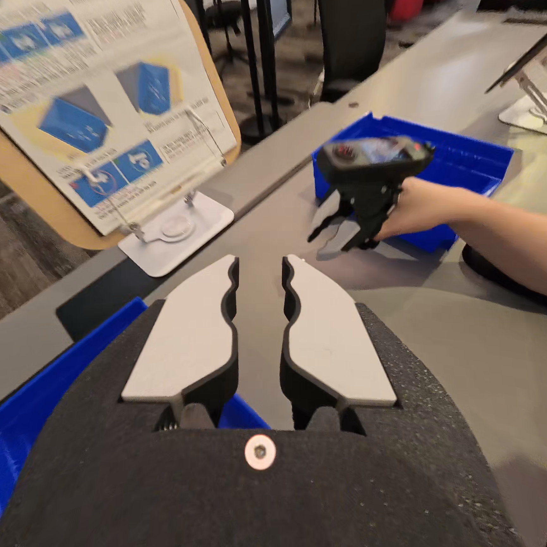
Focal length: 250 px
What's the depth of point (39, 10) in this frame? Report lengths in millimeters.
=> 265 millimeters
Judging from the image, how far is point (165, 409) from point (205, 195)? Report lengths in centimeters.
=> 60.8 centimeters
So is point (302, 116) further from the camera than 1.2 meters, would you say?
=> nope
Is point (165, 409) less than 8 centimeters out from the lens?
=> yep
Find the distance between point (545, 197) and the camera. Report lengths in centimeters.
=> 53.4 centimeters
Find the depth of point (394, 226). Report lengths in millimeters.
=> 335 millimeters
